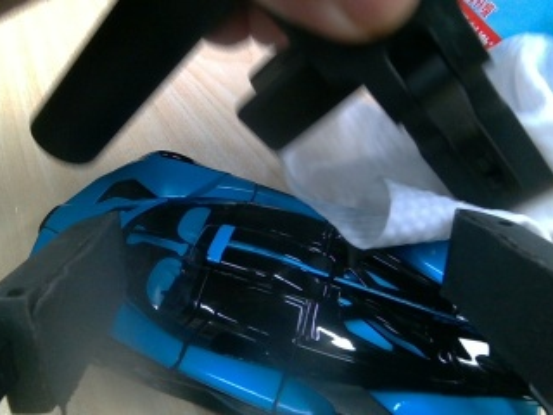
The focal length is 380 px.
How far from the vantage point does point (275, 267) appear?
92mm

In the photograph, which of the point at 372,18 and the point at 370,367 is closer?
the point at 372,18

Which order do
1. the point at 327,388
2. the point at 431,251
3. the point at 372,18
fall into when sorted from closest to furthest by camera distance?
the point at 372,18, the point at 327,388, the point at 431,251

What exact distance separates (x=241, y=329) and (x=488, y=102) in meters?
0.077

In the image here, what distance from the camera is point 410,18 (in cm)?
6.8

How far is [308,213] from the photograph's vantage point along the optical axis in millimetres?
113

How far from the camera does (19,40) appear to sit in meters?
0.208

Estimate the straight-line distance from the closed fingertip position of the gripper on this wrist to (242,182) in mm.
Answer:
23

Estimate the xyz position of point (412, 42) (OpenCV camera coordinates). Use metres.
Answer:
(0.026, -0.032, 0.074)

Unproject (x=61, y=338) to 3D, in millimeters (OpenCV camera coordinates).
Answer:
(-36, 22, 60)

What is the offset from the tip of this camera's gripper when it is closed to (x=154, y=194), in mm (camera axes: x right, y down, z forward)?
(-41, -11, 6)

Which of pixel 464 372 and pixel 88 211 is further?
pixel 88 211

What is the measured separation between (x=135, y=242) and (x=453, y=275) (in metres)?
0.083

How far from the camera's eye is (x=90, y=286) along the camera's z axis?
0.070 m

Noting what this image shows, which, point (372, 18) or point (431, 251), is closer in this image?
point (372, 18)

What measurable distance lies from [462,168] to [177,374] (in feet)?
0.285

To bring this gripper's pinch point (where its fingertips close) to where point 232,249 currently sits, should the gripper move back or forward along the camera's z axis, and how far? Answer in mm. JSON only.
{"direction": "back", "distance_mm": 19}

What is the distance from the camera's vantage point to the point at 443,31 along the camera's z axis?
7.0 centimetres

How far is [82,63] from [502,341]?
0.123 m

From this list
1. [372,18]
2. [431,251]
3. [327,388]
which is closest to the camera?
[372,18]

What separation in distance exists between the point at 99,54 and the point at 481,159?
0.349 feet

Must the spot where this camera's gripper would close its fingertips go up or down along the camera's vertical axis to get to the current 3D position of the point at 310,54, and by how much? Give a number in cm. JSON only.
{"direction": "up", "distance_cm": 3.6}

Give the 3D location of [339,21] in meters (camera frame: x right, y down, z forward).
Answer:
(0.010, -0.031, 0.062)

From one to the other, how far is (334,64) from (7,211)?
133mm

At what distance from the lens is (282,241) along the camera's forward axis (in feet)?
0.322

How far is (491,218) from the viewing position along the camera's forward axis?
80mm

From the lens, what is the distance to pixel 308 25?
0.063 metres
